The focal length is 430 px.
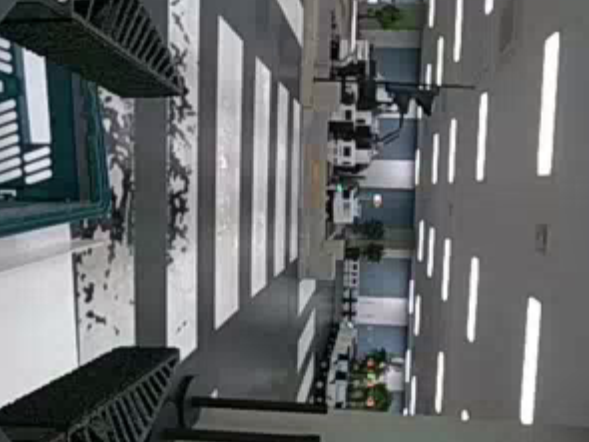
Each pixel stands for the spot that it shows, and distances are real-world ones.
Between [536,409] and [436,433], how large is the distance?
65.32 inches

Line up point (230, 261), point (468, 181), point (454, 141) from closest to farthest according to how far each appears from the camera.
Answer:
point (230, 261) < point (468, 181) < point (454, 141)

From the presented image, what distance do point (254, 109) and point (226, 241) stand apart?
1.32 metres

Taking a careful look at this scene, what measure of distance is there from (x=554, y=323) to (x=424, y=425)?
1.54 metres

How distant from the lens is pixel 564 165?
3347 mm

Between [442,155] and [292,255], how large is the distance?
497.8cm

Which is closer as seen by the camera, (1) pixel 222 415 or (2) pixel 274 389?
(1) pixel 222 415

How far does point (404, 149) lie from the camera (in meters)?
13.48

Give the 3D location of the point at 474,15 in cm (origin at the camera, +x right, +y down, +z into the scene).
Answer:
(292.8, -336.8, 675.0)

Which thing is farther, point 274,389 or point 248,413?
point 274,389

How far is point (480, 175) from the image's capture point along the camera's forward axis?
19.725 ft

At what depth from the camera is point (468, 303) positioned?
6.50 m

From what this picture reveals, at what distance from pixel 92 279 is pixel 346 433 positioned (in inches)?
70.39

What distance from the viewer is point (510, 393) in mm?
4358

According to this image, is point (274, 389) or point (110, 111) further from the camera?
point (274, 389)

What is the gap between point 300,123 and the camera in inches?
250.18

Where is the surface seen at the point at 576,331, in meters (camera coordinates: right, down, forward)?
(2.117, 0.831, 3.025)

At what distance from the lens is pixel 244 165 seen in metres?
3.77

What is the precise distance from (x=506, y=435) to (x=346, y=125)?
23.621 feet

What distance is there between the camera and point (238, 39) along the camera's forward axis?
3.48 meters

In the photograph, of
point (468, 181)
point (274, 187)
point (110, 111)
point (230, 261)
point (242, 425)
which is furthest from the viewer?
point (468, 181)

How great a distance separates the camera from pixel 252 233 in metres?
4.13

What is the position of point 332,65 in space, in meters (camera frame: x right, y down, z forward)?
(0.589, -2.383, 6.584)
